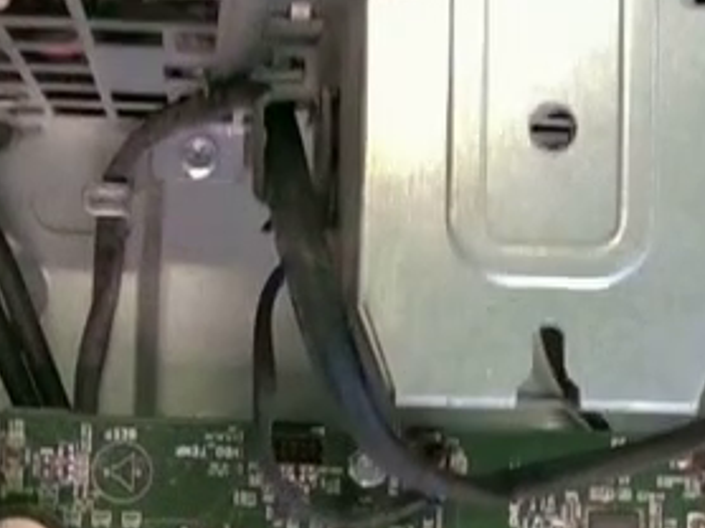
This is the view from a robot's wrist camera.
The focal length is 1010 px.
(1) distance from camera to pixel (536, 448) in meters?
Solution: 0.217 m.
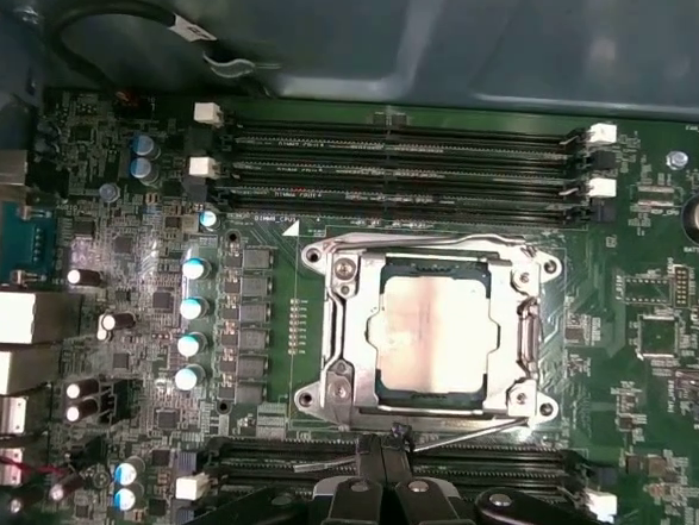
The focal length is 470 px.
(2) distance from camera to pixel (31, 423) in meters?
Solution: 0.172 m.
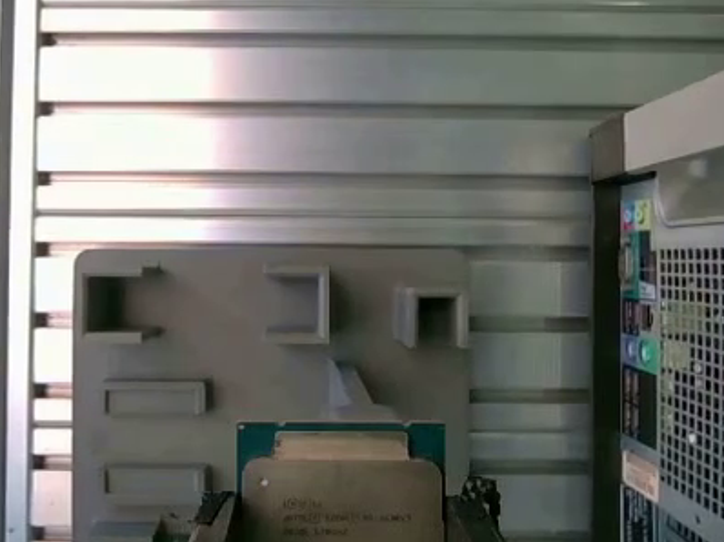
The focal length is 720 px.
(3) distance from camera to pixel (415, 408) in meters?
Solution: 0.403 m.
